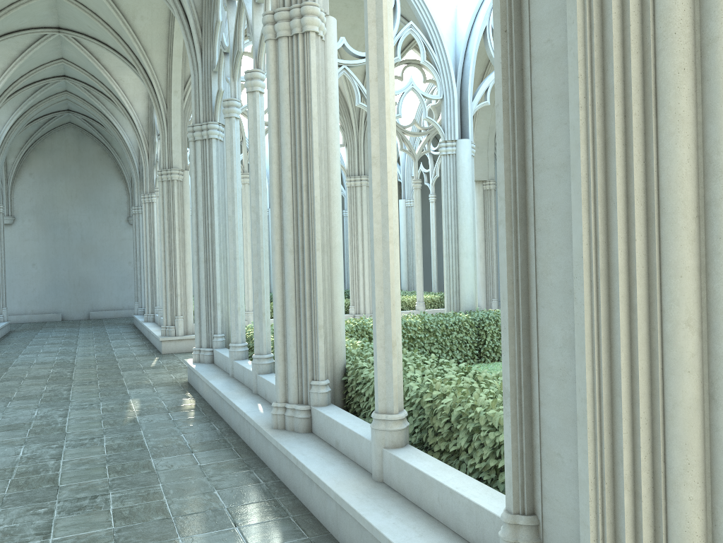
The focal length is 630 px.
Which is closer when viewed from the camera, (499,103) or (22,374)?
(499,103)

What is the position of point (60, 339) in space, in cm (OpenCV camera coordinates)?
(-844, 189, 1755)

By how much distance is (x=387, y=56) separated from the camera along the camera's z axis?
13.5 ft

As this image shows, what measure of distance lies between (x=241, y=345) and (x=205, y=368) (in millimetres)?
1156

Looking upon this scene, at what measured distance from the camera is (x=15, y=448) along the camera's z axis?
648cm

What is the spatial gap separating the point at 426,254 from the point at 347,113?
1404cm

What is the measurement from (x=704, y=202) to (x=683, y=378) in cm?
56

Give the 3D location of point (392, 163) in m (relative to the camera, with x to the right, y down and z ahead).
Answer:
(0.21, -0.72, 4.19)

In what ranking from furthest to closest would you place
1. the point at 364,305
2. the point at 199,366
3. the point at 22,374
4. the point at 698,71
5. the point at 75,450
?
the point at 364,305 → the point at 22,374 → the point at 199,366 → the point at 75,450 → the point at 698,71

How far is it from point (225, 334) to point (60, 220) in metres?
18.0

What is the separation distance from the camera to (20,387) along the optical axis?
1002 cm

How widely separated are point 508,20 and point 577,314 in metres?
1.17

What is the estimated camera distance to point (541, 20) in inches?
91.5

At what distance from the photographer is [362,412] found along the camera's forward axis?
5442 mm

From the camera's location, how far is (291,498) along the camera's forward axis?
191 inches

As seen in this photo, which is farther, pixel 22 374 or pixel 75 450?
pixel 22 374

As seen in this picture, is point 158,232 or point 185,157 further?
point 158,232

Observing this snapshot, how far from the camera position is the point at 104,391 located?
9.52 meters

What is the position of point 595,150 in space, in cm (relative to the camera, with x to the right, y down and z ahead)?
(76, -39, 204)

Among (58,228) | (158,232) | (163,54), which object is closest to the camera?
(163,54)

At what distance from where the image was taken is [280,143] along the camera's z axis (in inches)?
220

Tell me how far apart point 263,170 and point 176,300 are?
24.5 ft

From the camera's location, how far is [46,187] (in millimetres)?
24439
